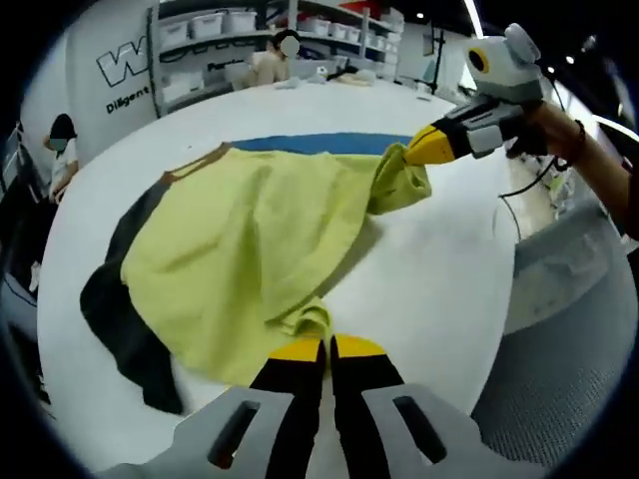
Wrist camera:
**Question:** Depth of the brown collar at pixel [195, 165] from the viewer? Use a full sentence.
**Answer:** The brown collar at pixel [195, 165] sits 29.5 centimetres from the camera.

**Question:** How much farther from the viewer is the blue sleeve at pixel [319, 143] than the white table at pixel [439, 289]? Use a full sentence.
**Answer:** Taking the white table at pixel [439, 289] as the reference, the blue sleeve at pixel [319, 143] is farther away by 17.6 centimetres.

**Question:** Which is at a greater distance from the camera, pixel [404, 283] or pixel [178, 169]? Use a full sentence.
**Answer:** Seen from the camera, of pixel [404, 283] and pixel [178, 169] the further one is pixel [178, 169].

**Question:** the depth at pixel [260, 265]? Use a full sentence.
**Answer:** Looking through the camera, pixel [260, 265] is about 16.3 centimetres away.

